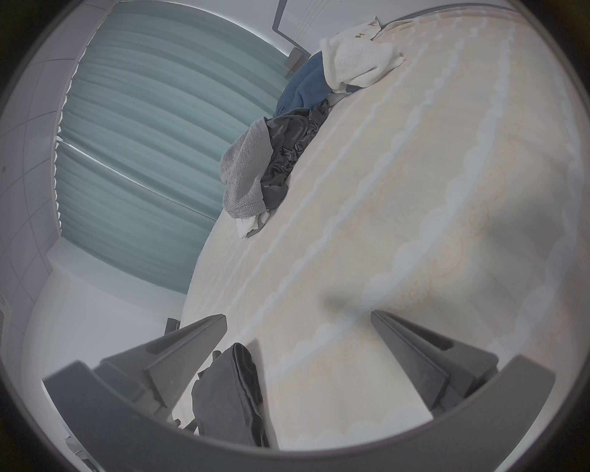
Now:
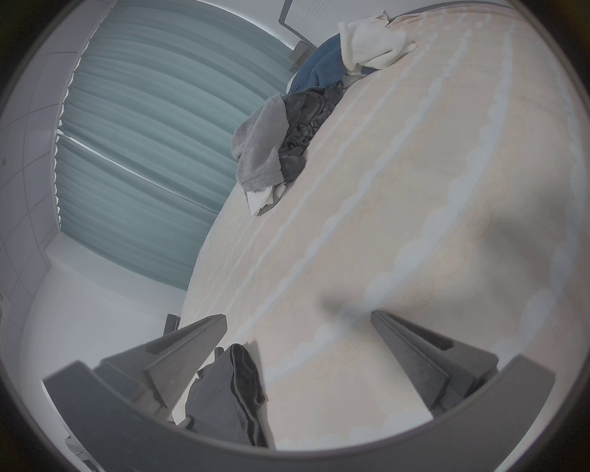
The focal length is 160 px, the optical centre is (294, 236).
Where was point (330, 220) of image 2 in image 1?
[298, 261]
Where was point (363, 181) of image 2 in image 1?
[327, 227]
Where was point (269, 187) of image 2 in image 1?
[253, 216]
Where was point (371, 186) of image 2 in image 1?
[332, 234]
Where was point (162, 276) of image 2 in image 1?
[162, 281]
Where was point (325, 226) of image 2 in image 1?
[294, 266]
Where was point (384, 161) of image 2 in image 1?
[347, 209]
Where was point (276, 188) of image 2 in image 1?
[260, 216]
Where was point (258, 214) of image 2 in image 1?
[246, 236]
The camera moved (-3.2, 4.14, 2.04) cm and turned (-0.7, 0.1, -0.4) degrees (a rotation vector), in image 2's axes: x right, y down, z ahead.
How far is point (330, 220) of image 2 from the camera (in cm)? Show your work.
Same point in image 1: (298, 261)
Lens distortion: small
Without the rotation = (298, 261) rotated by (0.7, -0.1, 0.4) degrees = (298, 259)
Parallax in y = 259 - 220 = 39 px
Pixels from centre = 259 - 236 = 23 px
Depth = (focal length · move down - pixels from centre · move ahead) / parallax = (160 · 4.14 - 23 · 2.04) / 39 = (662.4 - 46.92) / 39 = 615.48 / 39 = 15.8 cm
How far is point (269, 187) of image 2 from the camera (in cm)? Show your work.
Same point in image 1: (253, 216)
Lens distortion: small
Without the rotation = (253, 216) rotated by (0.7, -0.1, 0.4) degrees = (253, 214)
Parallax in y = 214 - 187 = 27 px
Pixels from centre = 214 - 236 = -22 px
Depth = (focal length · move down - pixels from centre · move ahead) / parallax = (160 · 4.14 - (-22) · 2.04) / 27 = (662.4 - (-44.88)) / 27 = 707.28 / 27 = 26.2 cm
